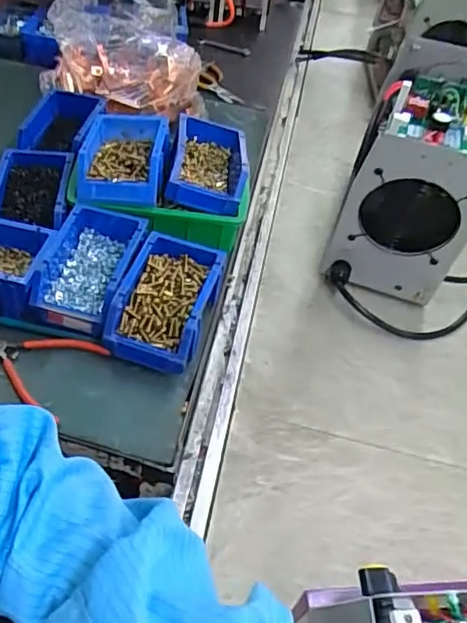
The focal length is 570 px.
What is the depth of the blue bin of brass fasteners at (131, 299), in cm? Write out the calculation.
Edges: (186, 241), (139, 366)
True span ~ 16.4 cm
Span in pixels = sqrt((186 - 139)**2 + (366 - 241)**2) = 134 px
Distance = focal length * true span / span in pixels = 570 * 16.4 / 134 = 69.8 cm
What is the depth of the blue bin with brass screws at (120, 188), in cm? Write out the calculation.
Edges: (76, 160), (165, 160)
True span ~ 12.4 cm
Span in pixels = 165 - 76 = 89 px
Distance = focal length * true span / span in pixels = 570 * 12.4 / 89 = 79.4 cm
